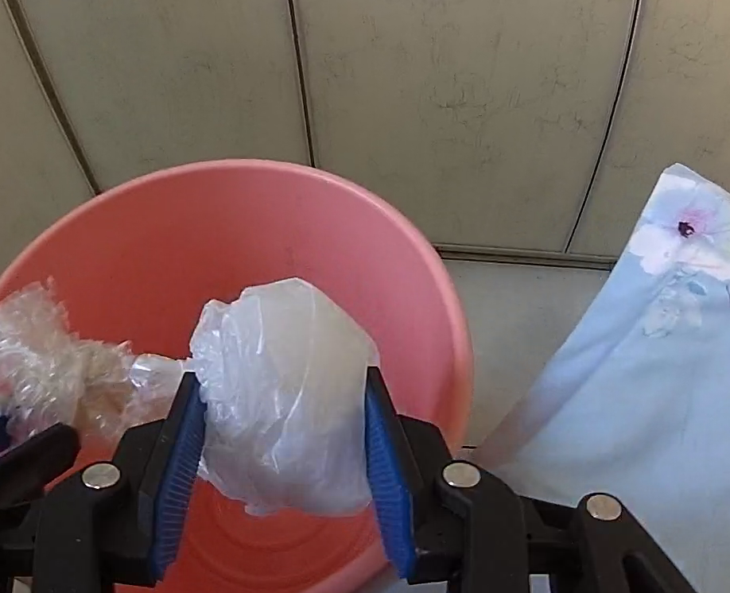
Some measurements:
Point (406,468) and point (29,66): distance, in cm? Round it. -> 72
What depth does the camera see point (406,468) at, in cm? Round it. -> 9
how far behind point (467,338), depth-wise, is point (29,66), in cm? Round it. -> 33
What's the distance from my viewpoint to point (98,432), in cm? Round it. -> 14
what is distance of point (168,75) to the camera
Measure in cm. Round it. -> 55
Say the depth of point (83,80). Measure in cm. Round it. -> 55
